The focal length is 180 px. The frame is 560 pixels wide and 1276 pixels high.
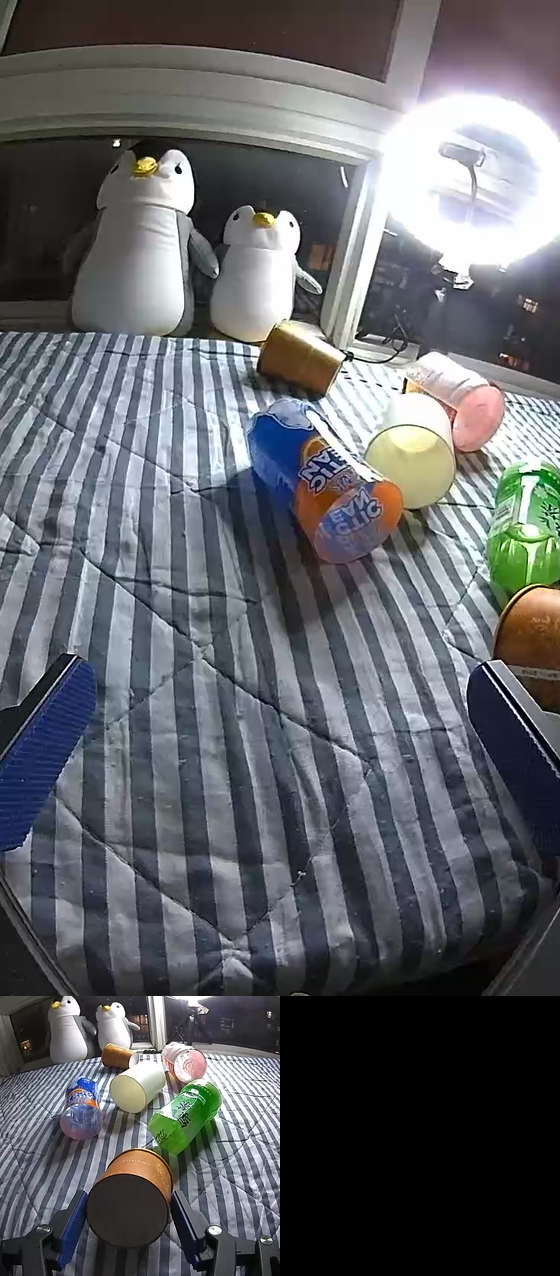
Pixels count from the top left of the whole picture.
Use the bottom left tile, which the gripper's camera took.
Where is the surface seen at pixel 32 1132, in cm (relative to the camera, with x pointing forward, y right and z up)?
(31.5, -21.1, 0.9)

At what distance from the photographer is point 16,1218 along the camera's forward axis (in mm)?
182

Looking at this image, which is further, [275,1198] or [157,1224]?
[275,1198]

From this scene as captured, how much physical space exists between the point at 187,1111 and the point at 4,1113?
0.462 metres

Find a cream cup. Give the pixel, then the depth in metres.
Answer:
(138,1085), 0.290 metres

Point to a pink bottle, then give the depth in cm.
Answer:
(184,1061), 36.7 cm

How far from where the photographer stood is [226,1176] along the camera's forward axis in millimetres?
213

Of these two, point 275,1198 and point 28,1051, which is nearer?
point 275,1198

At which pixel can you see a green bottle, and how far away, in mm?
[185,1116], 220 mm

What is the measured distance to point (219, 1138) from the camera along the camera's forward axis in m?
0.265

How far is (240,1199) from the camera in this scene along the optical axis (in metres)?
0.186

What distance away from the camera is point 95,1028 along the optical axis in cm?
57.9

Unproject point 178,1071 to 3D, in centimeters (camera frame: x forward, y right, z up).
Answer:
(37.8, 8.5, 14.0)

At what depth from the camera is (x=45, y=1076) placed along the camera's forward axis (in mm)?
545

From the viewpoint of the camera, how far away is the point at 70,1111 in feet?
0.832

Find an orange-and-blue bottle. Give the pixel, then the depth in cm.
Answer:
[82, 1113], 26.1 cm

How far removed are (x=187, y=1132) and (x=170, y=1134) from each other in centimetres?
2.2

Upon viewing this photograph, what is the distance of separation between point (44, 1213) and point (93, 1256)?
0.085 meters

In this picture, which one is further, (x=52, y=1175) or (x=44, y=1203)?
(x=52, y=1175)

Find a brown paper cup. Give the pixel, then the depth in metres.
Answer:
(132,1195), 0.092 metres

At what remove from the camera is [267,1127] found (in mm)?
274

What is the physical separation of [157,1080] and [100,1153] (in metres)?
0.171
